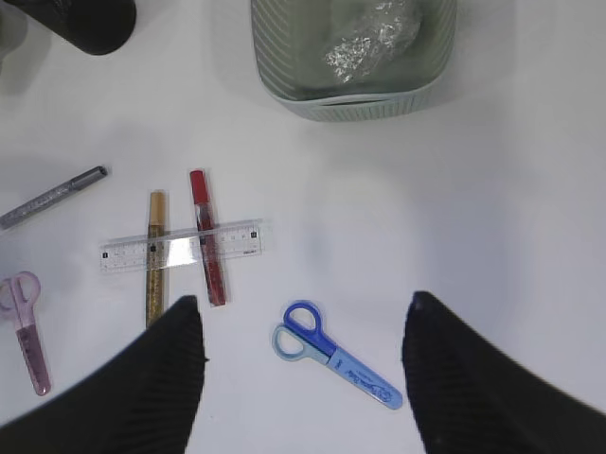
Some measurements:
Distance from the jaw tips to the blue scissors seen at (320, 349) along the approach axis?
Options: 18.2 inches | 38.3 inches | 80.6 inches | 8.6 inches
8.6 inches

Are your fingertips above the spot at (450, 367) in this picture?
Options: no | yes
yes

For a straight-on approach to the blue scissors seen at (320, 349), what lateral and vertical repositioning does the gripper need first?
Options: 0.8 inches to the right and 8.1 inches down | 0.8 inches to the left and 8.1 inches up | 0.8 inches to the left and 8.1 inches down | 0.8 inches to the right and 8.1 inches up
0.8 inches to the right and 8.1 inches down

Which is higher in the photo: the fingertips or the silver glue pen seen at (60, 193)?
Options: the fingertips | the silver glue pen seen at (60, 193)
the silver glue pen seen at (60, 193)

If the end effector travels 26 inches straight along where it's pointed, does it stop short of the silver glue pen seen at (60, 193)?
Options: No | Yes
No

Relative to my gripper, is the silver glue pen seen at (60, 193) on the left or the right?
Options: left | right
left

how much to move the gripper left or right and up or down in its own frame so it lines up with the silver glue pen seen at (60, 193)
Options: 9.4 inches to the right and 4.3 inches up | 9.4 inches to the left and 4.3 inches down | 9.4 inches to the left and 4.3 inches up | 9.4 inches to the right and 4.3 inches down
9.4 inches to the left and 4.3 inches down

